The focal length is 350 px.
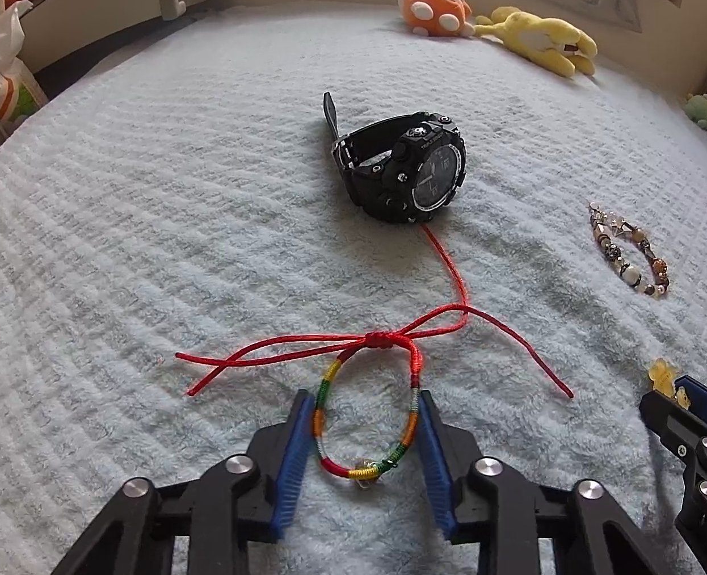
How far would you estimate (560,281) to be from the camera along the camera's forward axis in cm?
15.2

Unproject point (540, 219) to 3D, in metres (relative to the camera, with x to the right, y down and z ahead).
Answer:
(0.110, -0.042, 0.183)

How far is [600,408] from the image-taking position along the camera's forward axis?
11.3 cm

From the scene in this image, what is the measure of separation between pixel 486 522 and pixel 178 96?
1.305 ft

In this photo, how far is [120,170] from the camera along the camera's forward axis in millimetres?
208

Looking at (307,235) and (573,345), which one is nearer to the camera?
(573,345)

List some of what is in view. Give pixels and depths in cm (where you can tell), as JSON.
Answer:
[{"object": "rainbow cord bracelet", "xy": [363, 427]}, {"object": "pale blue bedspread", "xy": [136, 273], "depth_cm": 15.1}]

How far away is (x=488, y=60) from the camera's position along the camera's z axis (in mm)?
397

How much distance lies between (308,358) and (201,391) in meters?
0.043

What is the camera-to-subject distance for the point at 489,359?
129mm

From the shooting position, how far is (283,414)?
0.115 m

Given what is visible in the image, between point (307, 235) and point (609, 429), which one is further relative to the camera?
point (307, 235)

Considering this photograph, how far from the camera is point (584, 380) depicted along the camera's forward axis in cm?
12.1

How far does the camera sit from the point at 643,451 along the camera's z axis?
0.321 feet

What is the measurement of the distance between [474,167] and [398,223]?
8.1 cm

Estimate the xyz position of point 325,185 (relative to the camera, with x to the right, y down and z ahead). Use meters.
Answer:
(-0.016, -0.058, 0.192)

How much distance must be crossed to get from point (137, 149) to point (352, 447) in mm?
269

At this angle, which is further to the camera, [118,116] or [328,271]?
[118,116]
